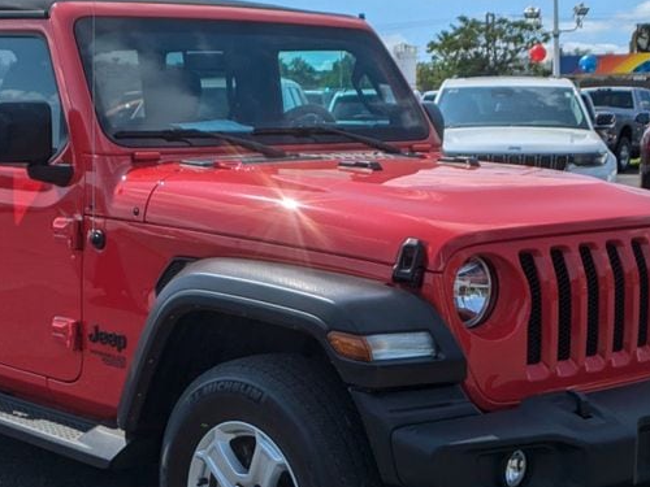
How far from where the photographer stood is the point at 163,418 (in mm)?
4253

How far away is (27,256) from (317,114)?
4.08 feet

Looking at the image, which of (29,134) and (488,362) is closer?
(488,362)

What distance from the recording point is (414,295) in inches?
139

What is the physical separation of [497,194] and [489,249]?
0.46 metres

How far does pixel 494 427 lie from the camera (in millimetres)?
3432

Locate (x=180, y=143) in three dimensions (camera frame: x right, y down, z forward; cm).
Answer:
(-50, -34, 469)

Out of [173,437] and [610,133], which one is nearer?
[173,437]

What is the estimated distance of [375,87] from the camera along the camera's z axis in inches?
219

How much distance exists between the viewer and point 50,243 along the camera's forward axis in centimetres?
457

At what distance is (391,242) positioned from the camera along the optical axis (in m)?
3.61

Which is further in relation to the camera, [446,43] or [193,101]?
[446,43]

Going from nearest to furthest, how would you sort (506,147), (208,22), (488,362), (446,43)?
(488,362), (208,22), (506,147), (446,43)

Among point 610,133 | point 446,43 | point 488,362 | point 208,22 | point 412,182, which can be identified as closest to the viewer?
point 488,362

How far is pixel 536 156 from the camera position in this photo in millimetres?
12359

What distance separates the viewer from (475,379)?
3539mm

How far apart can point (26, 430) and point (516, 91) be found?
33.5ft

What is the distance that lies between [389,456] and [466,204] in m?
0.83

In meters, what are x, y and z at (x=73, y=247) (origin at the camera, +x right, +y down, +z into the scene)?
(-0.83, 0.01, 4.48)

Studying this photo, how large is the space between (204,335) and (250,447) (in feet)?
1.40

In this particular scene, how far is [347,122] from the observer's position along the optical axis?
530 centimetres

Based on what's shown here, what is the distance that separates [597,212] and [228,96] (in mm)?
1594

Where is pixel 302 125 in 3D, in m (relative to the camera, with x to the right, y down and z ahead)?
(-0.09, -0.44, 5.07)
